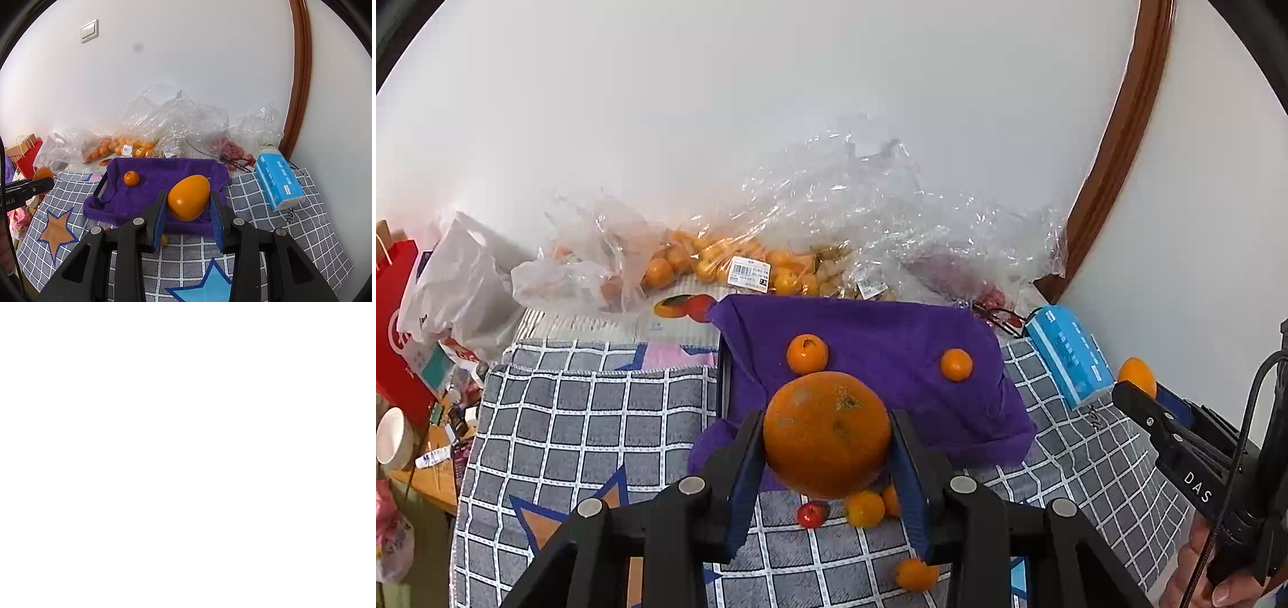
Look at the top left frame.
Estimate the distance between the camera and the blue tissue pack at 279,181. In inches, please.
11.4 in
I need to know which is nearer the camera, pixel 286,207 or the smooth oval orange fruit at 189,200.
the smooth oval orange fruit at 189,200
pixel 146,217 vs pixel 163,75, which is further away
pixel 163,75
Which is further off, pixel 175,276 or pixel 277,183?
pixel 277,183
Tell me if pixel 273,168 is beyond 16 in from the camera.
no
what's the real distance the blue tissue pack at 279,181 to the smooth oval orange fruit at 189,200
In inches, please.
11.4 in
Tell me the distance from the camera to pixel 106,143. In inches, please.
20.0 in
